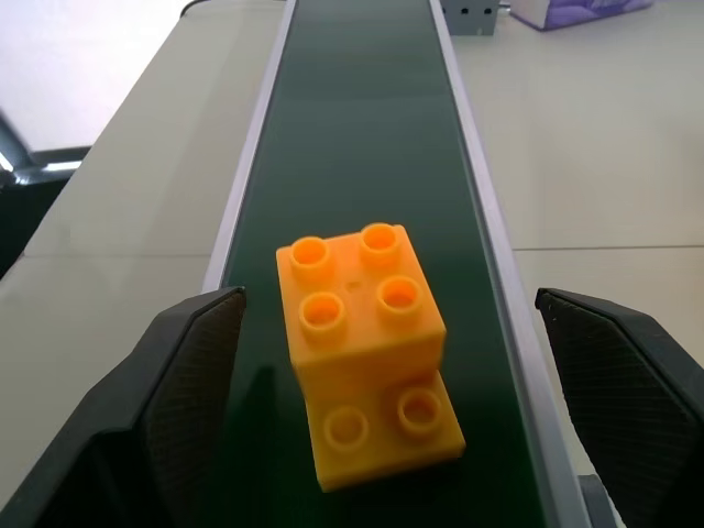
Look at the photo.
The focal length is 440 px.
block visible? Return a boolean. true
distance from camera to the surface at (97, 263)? Its depth is about 23.2 cm.
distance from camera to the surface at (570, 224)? 22.9 cm.
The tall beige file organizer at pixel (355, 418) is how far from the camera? No tall beige file organizer in view, so I can't say.
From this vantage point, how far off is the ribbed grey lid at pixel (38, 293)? I don't see the ribbed grey lid anywhere in the frame.
